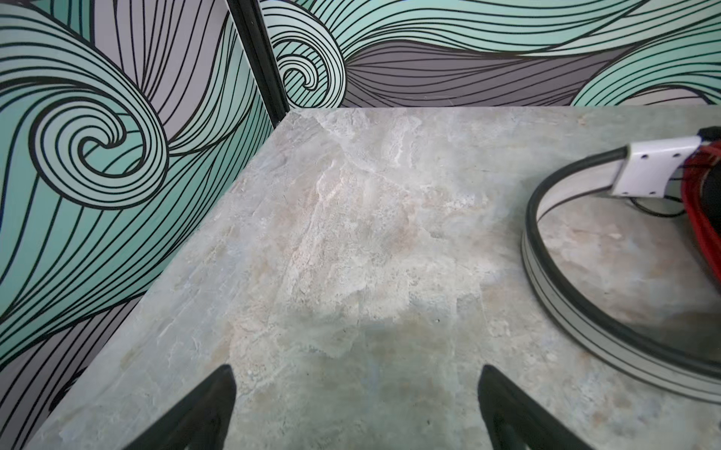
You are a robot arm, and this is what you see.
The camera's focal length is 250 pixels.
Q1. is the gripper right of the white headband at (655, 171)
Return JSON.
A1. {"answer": false}

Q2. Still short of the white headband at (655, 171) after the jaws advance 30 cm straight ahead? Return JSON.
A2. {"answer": false}

